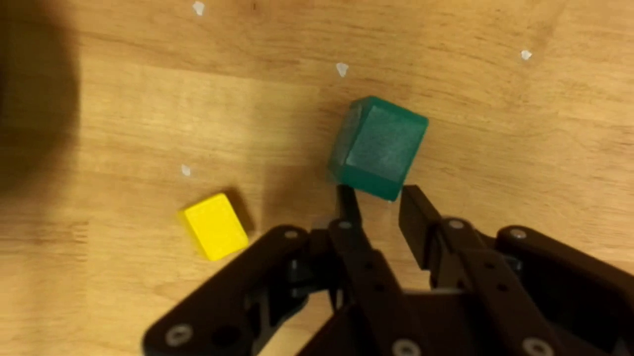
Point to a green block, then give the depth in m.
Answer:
[386,144], 0.149 m

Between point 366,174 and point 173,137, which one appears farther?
point 173,137

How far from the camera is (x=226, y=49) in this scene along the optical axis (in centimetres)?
17.3

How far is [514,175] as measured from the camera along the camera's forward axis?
0.644 ft

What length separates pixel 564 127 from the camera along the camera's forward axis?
7.63 inches

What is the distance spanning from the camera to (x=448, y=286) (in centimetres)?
11.3

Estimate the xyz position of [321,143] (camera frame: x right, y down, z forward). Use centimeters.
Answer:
(0.2, -1.9, 18.5)

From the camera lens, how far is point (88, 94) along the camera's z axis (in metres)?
0.172

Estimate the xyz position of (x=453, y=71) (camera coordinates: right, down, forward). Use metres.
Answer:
(0.068, -0.055, 0.184)

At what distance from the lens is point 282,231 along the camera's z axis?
0.388 ft

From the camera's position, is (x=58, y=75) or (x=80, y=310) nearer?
(x=58, y=75)

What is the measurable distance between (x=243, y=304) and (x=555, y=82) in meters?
0.191

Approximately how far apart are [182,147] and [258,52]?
0.060 metres

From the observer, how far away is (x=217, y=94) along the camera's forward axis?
0.177m

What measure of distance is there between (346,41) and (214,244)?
0.116 metres

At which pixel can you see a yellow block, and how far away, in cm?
(215, 226), 16.8 cm

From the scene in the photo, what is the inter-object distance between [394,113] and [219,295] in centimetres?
9.7

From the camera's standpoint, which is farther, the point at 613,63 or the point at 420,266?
the point at 613,63

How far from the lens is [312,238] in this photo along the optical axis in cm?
12.7
